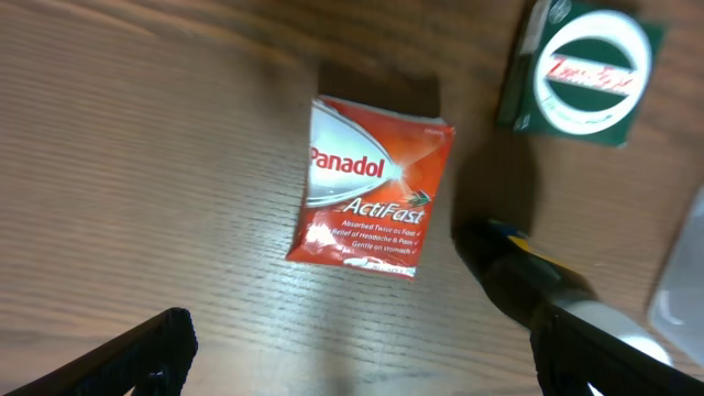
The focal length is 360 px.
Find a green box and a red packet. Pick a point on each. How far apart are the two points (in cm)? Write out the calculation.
Green box: at (580, 70), depth: about 17.8 cm
Red packet: at (380, 149), depth: about 17.2 cm
Offset across the image: about 10.9 cm
Depth offset = 17.8 - 17.2 = 0.6 cm
Distance = sqrt(offset across the image^2 + depth offset^2) = sqrt(10.9^2 + 0.6^2) = 10.9 cm
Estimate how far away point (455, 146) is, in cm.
21.0
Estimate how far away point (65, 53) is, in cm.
18.8
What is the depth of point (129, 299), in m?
0.225
